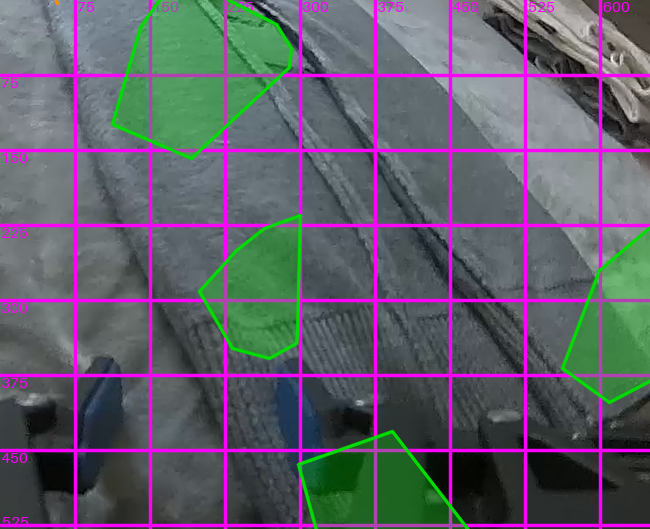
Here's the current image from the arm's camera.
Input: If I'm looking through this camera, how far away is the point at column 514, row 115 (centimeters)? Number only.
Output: 47.8
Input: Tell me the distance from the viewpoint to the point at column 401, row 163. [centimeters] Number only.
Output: 29.5
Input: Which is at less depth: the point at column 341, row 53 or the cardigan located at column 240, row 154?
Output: cardigan located at column 240, row 154
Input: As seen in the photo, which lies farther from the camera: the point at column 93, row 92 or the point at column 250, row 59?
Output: point at column 250, row 59
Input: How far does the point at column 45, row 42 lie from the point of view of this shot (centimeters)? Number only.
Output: 26.4
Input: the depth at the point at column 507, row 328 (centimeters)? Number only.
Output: 24.8
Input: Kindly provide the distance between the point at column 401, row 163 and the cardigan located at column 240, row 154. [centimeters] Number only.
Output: 8.3
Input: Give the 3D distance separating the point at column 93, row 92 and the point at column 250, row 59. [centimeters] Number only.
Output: 9.9
